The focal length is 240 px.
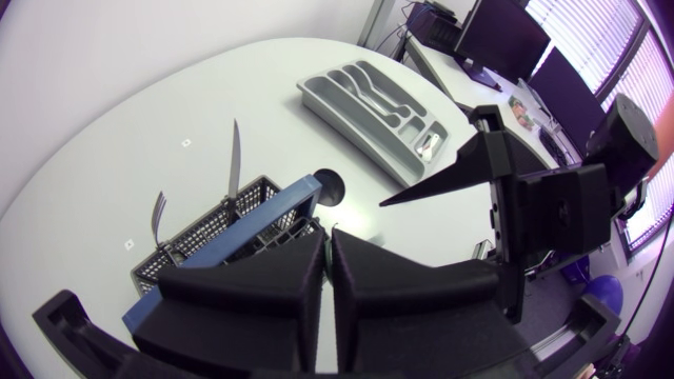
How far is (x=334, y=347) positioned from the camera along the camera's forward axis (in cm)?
29.5

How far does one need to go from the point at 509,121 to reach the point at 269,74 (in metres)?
1.139

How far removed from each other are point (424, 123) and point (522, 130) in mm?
891

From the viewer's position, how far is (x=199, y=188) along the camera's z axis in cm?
38.5

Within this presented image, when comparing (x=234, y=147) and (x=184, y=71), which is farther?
(x=184, y=71)

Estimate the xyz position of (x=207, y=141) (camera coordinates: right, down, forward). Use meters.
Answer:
(-0.243, -0.061, 0.442)

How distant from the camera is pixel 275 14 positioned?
690mm

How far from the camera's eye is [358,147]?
0.526 meters

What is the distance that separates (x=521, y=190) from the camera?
114 millimetres

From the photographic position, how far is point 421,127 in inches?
23.62

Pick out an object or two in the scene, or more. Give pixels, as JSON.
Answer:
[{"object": "basket", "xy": [228, 227]}]

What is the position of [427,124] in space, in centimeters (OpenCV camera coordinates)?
(26.8, -12.6, 59.2)

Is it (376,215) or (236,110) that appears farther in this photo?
(236,110)

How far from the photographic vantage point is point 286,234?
0.256 m

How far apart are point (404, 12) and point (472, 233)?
1372 millimetres

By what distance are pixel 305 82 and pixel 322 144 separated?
0.518 feet

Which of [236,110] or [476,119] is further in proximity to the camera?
[236,110]

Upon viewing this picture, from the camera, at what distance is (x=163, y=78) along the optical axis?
1.727 feet
